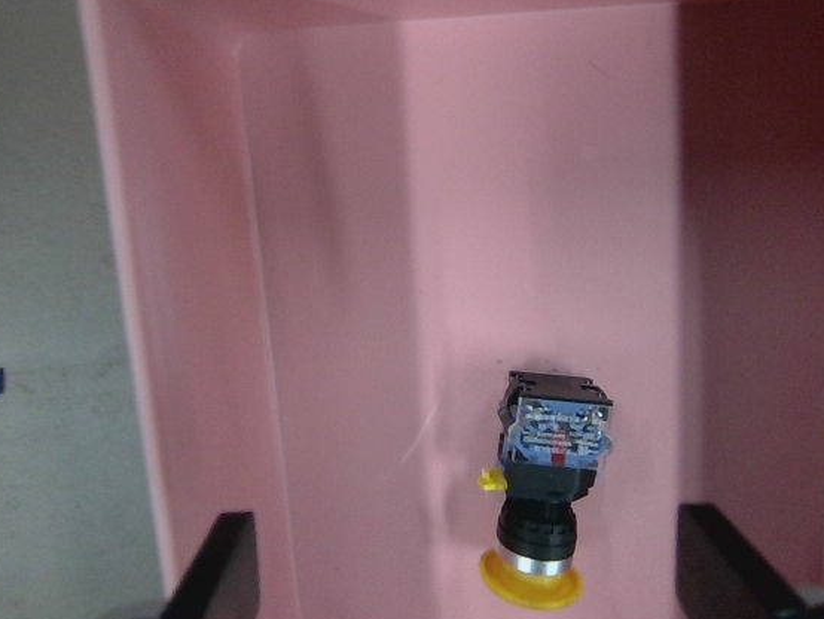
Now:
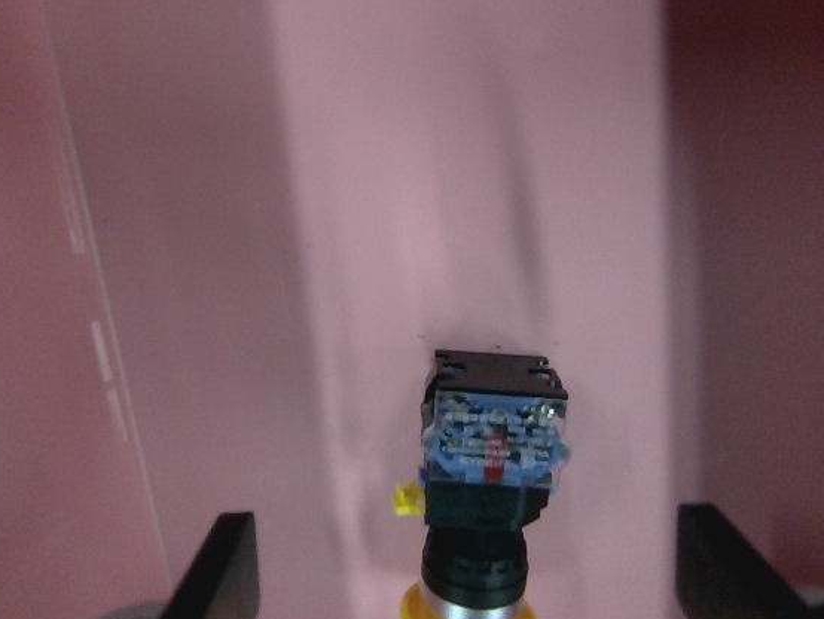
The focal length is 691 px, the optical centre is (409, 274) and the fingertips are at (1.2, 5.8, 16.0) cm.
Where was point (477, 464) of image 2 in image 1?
[547, 451]
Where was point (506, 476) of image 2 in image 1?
[567, 461]
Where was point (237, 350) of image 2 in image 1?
[362, 371]
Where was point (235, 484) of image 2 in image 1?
[352, 477]
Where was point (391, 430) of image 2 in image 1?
[473, 433]
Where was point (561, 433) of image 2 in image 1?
[606, 431]
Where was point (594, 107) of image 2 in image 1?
[629, 200]
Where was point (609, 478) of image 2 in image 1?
[634, 470]
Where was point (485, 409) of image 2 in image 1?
[554, 412]
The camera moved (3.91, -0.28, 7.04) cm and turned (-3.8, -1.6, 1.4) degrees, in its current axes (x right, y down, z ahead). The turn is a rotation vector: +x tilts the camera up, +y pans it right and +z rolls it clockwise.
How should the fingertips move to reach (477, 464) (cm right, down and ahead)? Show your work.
In image 1: (547, 451)
Lens distortion: small
Without the rotation = (547, 451) rotated by (3.8, 1.6, -1.4) degrees = (569, 400)
Parallax in x = 569 - 477 = 92 px
Pixels from centre = 569 - 409 = 160 px
Depth = (focal length * move right - pixels from centre * move ahead) / parallax = (691 * 3.91 - 160 * 7.04) / 92 = (2701.81 - 1126.4) / 92 = 1575.41 / 92 = 17.1 cm
Right of the camera = (x - centre x) * depth / focal length = (477 - 409) * 17.1 / 691 = 1.7 cm
Down from the camera = (y - centre y) * depth / focal length = (464 - 274) * 17.1 / 691 = 4.7 cm
From the fingertips = (right, down, depth) - fingertips = (1.7, 4.7, 17.1) - (1.2, 5.8, 16.0) = (0.5, -1.1, 1.1) cm
If I closed now, would that point be between the fingertips? maybe
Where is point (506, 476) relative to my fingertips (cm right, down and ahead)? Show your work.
In image 1: (567, 461)
Lens distortion: small
Without the rotation = (567, 461) rotated by (3.8, 1.6, -1.4) degrees = (589, 410)
Parallax in x = 589 - 506 = 83 px
Pixels from centre = 589 - 409 = 180 px
Depth = (focal length * move right - pixels from centre * move ahead) / parallax = (691 * 3.91 - 180 * 7.04) / 83 = (2701.81 - 1267.2) / 83 = 1434.61 / 83 = 17.3 cm
Right of the camera = (x - centre x) * depth / focal length = (506 - 409) * 17.3 / 691 = 2.4 cm
Down from the camera = (y - centre y) * depth / focal length = (476 - 274) * 17.3 / 691 = 5.1 cm
From the fingertips = (right, down, depth) - fingertips = (2.4, 5.1, 17.3) - (1.2, 5.8, 16.0) = (1.2, -0.7, 1.3) cm
If I closed now, would that point be between the fingertips? maybe
